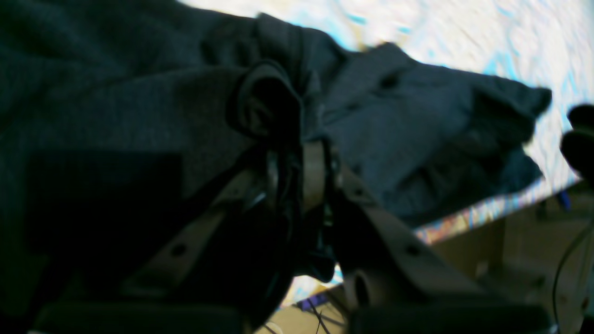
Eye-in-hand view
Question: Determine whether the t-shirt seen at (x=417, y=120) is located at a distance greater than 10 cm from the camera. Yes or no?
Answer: Yes

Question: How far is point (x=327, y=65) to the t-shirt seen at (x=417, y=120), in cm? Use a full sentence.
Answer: In the real scene, point (x=327, y=65) and the t-shirt seen at (x=417, y=120) are separated by 9.1 cm, point to point.

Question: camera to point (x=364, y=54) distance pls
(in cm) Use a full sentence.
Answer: The z-distance from the camera to point (x=364, y=54) is 18.1 cm.

